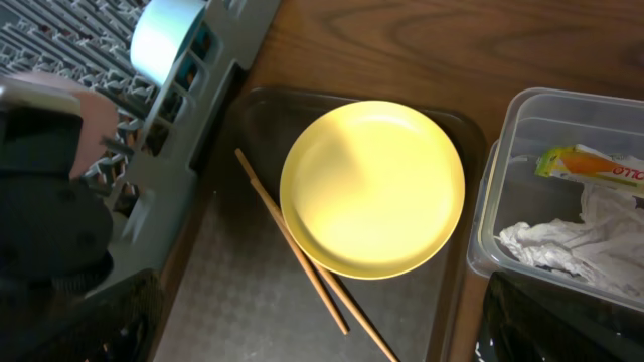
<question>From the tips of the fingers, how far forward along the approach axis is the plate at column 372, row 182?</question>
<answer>9.6in</answer>
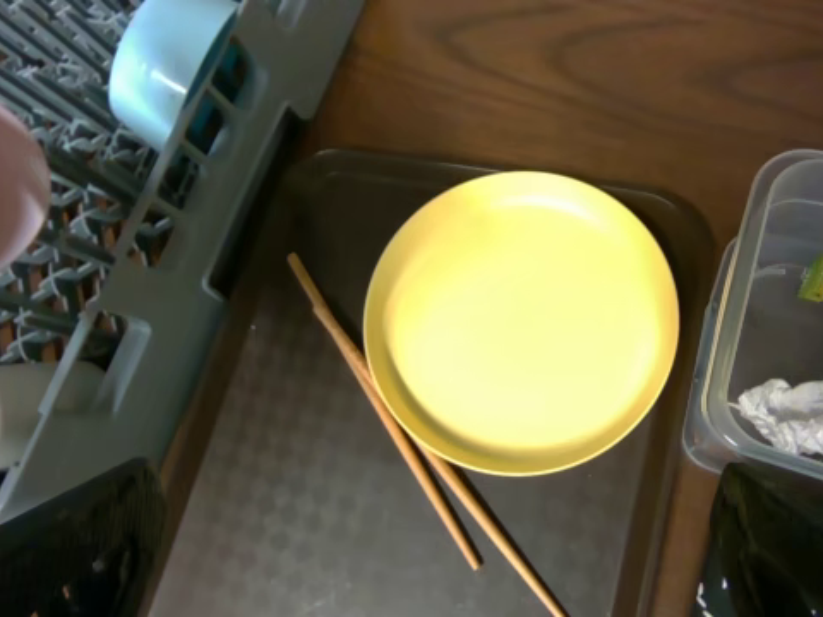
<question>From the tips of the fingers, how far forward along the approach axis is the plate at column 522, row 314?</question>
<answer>9.6in</answer>
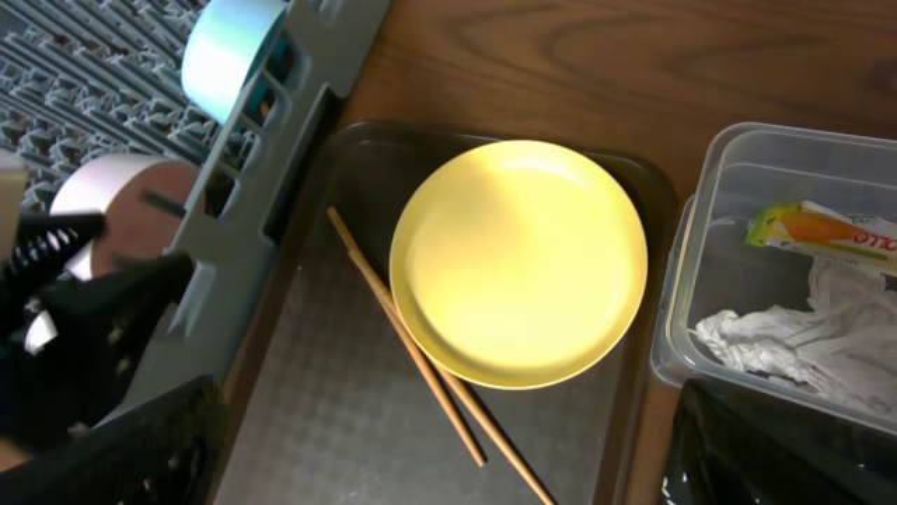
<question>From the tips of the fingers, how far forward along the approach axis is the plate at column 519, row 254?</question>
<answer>9.6in</answer>
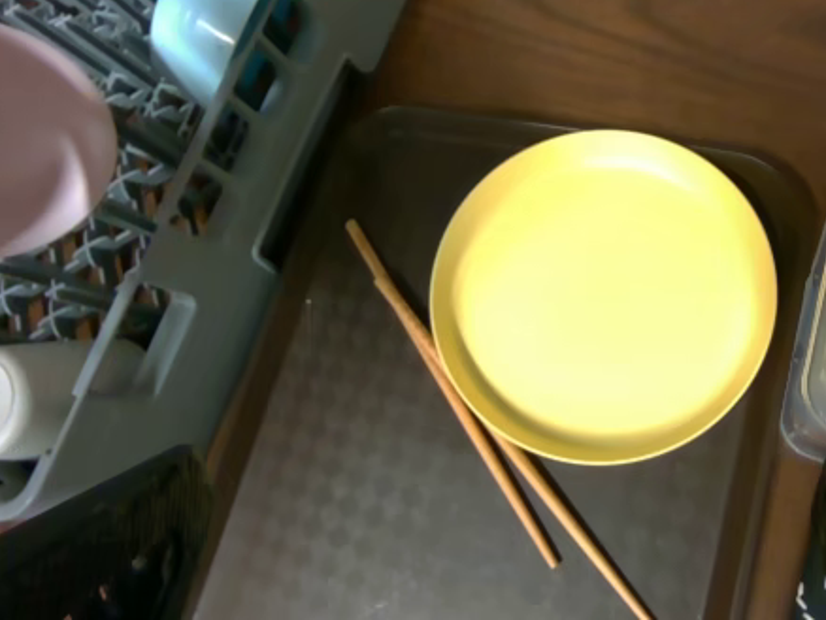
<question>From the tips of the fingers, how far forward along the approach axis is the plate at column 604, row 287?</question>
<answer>9.6in</answer>
